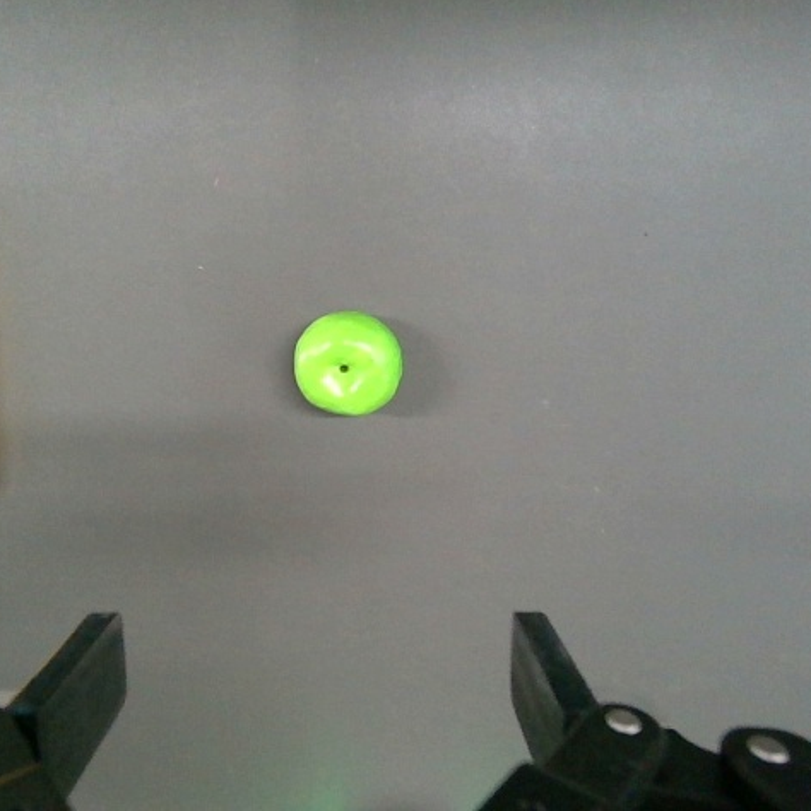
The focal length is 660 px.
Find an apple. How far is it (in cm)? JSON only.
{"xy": [349, 365], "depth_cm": 46.2}
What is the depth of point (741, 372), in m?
0.516
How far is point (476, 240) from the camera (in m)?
0.501
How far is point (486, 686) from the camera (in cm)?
59.5
